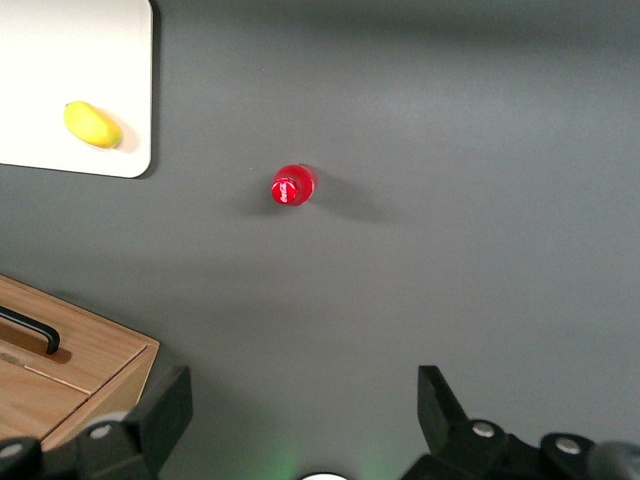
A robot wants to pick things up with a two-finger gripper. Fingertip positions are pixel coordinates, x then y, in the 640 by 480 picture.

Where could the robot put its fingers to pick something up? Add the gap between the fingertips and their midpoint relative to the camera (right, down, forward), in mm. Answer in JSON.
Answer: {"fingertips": [[277, 164], [304, 209]], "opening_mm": 58, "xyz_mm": [-37, -59, 431]}

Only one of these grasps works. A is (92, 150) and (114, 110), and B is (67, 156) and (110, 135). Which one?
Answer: A

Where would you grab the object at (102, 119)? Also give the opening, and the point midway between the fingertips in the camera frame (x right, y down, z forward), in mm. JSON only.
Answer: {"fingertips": [[84, 146], [110, 107]], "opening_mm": 71, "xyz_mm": [-333, -167, 560]}

